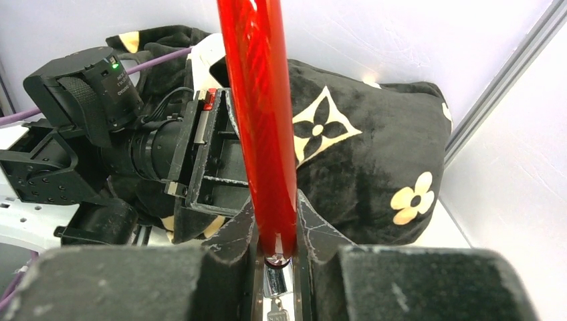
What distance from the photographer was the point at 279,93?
0.08 metres

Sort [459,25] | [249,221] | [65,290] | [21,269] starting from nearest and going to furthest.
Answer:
[65,290] < [249,221] < [21,269] < [459,25]

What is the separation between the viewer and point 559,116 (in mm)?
552

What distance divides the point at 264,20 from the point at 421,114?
1.815 feet

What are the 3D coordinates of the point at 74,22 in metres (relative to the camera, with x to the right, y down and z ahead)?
(-0.362, -0.242, 0.499)

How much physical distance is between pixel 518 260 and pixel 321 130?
514 millimetres

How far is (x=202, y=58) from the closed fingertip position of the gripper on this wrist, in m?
0.16

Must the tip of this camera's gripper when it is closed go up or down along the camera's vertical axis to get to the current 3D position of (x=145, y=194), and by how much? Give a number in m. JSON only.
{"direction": "down", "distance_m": 0.038}

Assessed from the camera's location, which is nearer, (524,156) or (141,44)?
(141,44)

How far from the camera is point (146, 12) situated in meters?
0.50

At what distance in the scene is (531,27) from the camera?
0.59m

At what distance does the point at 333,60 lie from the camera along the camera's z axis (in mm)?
596

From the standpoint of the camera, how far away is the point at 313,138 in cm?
46.7

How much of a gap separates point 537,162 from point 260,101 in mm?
726

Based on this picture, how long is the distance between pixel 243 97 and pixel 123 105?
0.666 ft

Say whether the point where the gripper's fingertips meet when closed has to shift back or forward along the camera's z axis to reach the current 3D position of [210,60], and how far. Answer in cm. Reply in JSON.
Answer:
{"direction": "forward", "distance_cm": 9.6}

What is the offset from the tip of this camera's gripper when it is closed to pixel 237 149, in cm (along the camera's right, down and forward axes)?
(-3.5, -2.6, 8.4)

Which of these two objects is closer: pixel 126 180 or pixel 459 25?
pixel 126 180

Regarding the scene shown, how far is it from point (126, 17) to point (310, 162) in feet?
1.35

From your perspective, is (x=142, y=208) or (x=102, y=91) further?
(x=142, y=208)

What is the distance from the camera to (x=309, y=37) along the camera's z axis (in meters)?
0.56

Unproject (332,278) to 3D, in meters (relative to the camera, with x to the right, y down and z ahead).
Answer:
(0.008, 0.018, 0.045)

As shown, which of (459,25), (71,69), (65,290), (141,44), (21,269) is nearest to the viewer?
(65,290)

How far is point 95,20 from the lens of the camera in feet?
1.64

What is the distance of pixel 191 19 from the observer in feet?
1.69

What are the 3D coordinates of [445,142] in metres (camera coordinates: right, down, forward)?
(0.325, -0.037, 0.571)

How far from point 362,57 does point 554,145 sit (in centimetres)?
40.8
